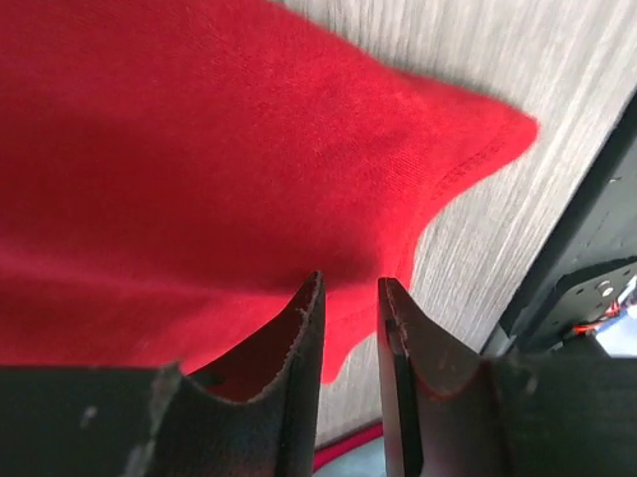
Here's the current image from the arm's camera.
Operator: State the lateral offset of the red cloth at (175, 148) with respect to the gripper tips. A rough figure will do. Tell me briefly.
Robot: Best guess: 39 millimetres to the left.
